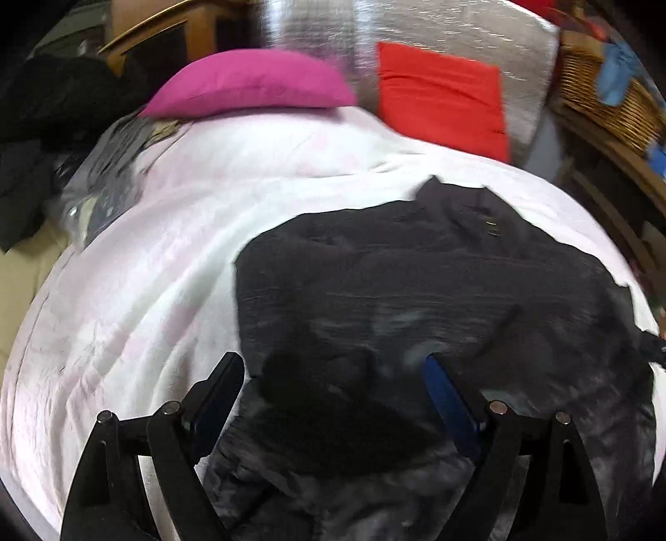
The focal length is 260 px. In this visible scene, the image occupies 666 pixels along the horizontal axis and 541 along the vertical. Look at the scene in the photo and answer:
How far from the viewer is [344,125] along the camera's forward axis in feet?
1.260

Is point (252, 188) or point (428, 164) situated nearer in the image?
point (252, 188)

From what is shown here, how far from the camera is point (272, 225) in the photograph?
0.910ft

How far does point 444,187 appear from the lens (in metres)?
0.306

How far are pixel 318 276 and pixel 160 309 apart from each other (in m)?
0.157

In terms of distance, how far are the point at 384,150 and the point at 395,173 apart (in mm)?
71

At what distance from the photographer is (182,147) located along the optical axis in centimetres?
36.7

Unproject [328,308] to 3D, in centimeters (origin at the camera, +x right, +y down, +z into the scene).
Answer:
(-0.2, 1.3, 15.2)

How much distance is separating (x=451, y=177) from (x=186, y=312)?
0.429 m

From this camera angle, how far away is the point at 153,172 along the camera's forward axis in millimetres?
374

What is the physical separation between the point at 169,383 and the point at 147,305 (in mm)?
91

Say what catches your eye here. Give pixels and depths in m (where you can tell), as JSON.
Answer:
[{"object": "wicker basket", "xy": [631, 119]}, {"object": "large black jacket", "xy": [416, 283], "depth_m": 0.167}, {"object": "magenta pillow", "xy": [250, 83], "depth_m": 0.303}, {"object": "white bed cover", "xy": [137, 291], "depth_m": 0.215}, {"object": "red cushion", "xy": [441, 96], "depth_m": 0.503}]

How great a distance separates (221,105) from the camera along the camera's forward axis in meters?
0.336

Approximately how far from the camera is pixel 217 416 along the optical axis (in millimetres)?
77

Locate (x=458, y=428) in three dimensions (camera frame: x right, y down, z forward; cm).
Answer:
(4.3, 4.8, 6.9)

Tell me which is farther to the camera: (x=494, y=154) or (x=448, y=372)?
(x=494, y=154)

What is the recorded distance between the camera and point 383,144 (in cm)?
41.1
